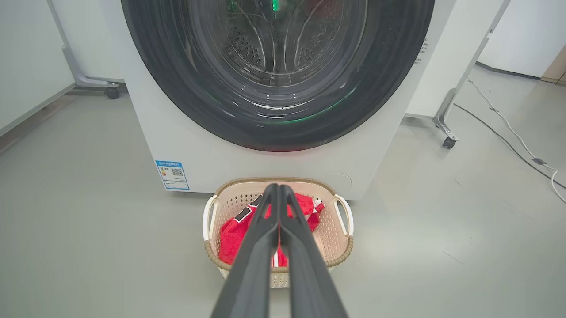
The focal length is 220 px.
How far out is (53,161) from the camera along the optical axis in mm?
643

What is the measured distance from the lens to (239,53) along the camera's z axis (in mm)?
410

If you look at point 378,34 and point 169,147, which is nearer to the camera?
point 378,34

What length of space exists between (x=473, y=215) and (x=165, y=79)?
93.9cm

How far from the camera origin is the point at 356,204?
0.672 meters

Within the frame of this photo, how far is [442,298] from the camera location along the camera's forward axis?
0.482 metres

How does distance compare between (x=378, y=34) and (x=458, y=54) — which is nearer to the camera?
(x=378, y=34)

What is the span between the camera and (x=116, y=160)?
68.4 cm

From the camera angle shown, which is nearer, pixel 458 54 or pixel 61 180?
pixel 61 180

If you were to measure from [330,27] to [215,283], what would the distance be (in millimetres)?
550

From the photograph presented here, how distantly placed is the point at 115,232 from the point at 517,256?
1083 mm

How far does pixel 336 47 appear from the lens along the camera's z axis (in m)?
0.389

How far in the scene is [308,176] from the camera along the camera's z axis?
57.3cm

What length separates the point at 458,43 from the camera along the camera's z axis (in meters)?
0.847

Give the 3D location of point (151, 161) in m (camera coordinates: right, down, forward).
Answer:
(-0.435, -0.028, 0.698)

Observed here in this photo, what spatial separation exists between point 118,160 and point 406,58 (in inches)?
32.54

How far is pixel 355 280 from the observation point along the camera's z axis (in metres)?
0.495

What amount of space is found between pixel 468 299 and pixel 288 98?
61.9 cm

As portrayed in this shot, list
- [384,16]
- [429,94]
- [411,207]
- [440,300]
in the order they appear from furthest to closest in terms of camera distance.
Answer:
[429,94], [411,207], [440,300], [384,16]

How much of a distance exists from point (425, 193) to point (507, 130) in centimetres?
102.7

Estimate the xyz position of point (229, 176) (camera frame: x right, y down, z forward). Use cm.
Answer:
(-14.3, 1.7, 57.0)

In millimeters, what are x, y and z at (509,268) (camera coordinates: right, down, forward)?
(611, 265, 553)

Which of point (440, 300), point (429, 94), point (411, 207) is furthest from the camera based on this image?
point (429, 94)
